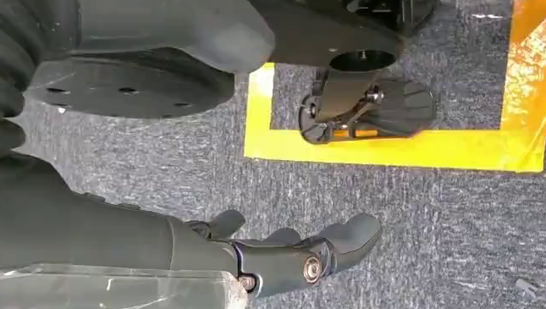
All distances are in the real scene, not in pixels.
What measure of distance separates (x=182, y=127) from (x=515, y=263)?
70.0 centimetres

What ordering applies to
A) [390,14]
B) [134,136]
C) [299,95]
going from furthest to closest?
[134,136], [299,95], [390,14]

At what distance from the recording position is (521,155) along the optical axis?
50.7 centimetres

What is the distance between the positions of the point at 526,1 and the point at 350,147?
1.089 ft

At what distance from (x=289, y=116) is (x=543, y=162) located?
413 mm

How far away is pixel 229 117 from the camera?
0.795 metres

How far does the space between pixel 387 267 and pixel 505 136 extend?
26.9 cm

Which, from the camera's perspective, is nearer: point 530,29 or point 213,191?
point 530,29

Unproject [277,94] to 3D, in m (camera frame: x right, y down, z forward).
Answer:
(0.009, -0.119, 0.732)

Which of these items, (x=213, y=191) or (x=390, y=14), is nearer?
(x=390, y=14)

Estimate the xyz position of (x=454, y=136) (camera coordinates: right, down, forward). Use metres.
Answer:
(0.278, -0.027, 0.555)

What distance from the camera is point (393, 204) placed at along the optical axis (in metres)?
0.595

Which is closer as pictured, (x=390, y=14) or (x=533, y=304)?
(x=390, y=14)

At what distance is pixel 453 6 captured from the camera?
56.9 centimetres

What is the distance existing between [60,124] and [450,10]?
1107 mm

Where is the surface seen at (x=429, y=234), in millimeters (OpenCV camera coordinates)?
(245, 126, 562)

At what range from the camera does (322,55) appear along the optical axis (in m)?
0.254

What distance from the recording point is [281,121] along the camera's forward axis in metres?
0.723

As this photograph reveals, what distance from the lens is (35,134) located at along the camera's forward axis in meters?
1.223

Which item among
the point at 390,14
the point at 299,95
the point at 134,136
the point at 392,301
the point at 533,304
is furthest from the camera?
the point at 134,136

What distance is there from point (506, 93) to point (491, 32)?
9.5 cm

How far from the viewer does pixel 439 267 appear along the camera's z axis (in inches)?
21.67

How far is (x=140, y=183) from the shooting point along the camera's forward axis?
3.065 feet
